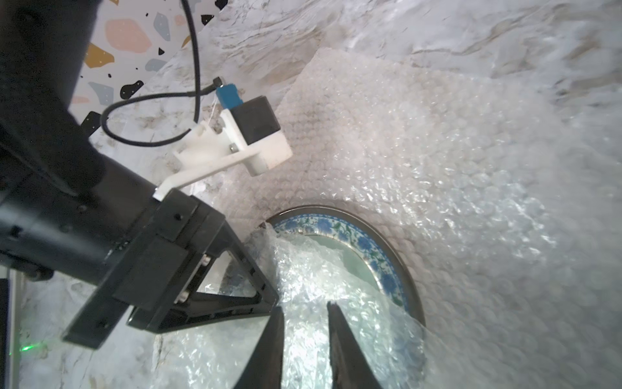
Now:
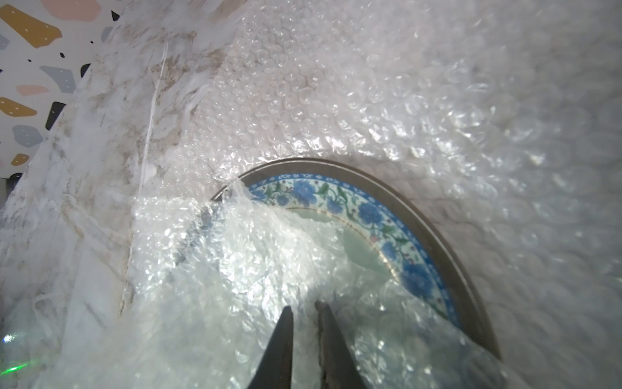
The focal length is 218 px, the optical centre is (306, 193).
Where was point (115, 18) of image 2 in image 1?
[160, 54]
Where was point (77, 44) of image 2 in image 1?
[125, 69]
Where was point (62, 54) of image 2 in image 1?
[110, 75]
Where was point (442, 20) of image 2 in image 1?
[412, 135]
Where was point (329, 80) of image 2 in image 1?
[344, 154]
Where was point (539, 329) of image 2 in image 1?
[444, 312]
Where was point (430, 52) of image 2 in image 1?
[405, 152]
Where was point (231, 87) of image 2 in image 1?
hidden
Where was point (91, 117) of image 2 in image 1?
[139, 134]
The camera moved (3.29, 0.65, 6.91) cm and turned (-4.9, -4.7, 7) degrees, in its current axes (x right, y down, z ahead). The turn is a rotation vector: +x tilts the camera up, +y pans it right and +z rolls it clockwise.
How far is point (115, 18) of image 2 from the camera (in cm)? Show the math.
Match in image 1: (160, 54)
Lens distortion: small, but non-square pixels can throw off triangulation
Depth by eye ≈ 35.6 cm
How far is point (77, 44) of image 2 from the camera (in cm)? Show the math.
Match in image 1: (125, 69)
Lens distortion: small, but non-square pixels can throw off triangulation
Depth by eye ≈ 34.9 cm
